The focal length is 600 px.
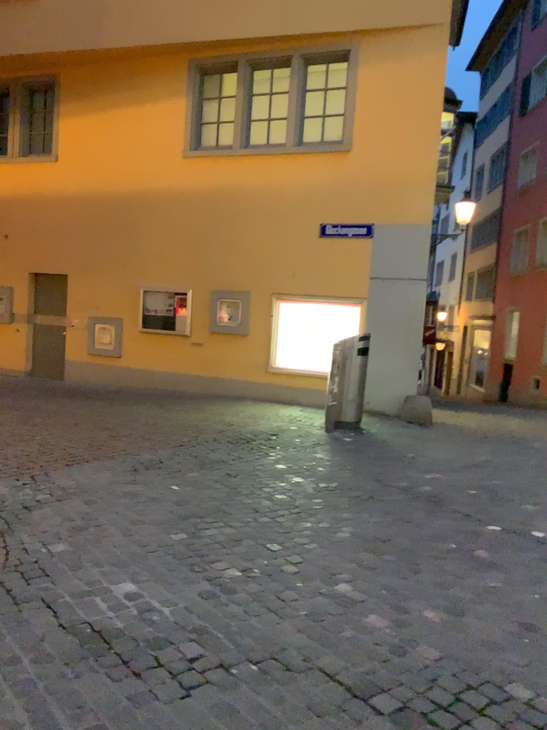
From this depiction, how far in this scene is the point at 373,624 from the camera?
2727 mm

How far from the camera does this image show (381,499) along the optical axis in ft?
15.4

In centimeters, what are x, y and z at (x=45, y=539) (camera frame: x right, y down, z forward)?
(-131, 105, 349)

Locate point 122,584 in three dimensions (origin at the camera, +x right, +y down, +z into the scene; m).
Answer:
(-0.74, 1.12, 2.98)

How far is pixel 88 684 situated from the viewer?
2178 millimetres

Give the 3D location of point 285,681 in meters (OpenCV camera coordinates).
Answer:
(0.05, 1.22, 2.27)

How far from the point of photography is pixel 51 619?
8.57ft

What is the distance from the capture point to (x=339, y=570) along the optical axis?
10.8 ft

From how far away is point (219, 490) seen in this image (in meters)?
4.70

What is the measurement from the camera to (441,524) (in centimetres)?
417

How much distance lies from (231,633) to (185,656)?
0.84 ft

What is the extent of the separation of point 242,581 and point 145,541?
75cm

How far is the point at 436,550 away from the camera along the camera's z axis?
12.1ft

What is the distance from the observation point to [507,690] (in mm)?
2297
